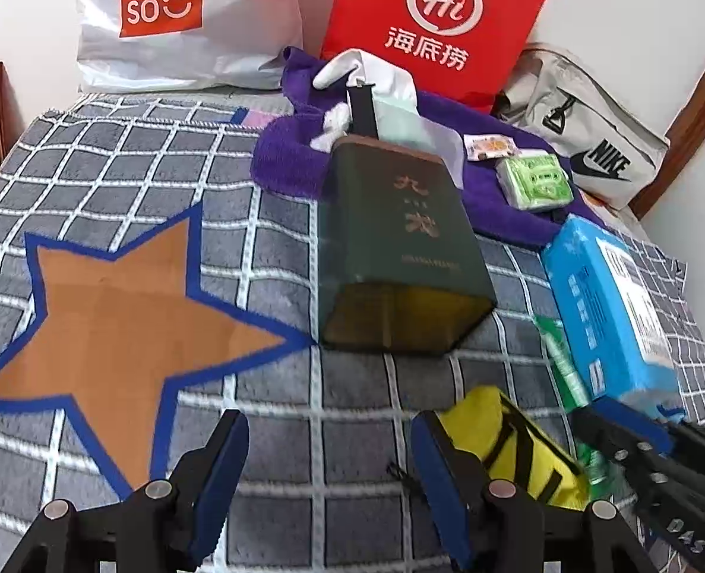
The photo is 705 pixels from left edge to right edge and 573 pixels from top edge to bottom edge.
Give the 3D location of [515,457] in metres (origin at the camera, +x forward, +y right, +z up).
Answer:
(0.165, 0.089, -0.088)

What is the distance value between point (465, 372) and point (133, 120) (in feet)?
1.115

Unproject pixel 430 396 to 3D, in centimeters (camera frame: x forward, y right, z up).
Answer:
(19.4, 4.4, -6.0)

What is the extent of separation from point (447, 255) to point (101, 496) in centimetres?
19.7

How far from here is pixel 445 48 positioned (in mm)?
353

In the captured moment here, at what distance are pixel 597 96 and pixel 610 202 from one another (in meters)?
0.193

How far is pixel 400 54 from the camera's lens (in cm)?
36.3

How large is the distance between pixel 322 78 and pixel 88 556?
40.5 centimetres

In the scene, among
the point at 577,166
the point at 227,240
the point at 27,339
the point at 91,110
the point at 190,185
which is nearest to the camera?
the point at 27,339

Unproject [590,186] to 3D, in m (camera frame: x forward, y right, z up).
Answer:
(0.472, 0.375, 0.166)

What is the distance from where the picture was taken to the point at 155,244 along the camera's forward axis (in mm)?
201

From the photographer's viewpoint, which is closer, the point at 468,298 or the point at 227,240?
the point at 468,298

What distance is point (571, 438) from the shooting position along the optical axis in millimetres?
202

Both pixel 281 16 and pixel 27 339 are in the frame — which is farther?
pixel 281 16

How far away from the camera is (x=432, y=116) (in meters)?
0.406

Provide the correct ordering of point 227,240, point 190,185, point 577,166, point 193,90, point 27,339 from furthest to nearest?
1. point 577,166
2. point 193,90
3. point 190,185
4. point 227,240
5. point 27,339

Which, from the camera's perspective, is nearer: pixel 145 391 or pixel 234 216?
pixel 145 391

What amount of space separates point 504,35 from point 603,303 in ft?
1.077

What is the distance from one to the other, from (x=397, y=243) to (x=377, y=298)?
0.027 m

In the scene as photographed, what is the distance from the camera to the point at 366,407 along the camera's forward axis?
179mm

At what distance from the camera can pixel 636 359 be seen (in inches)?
7.56

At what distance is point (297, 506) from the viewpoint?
13.8 cm

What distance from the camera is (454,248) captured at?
0.177 metres
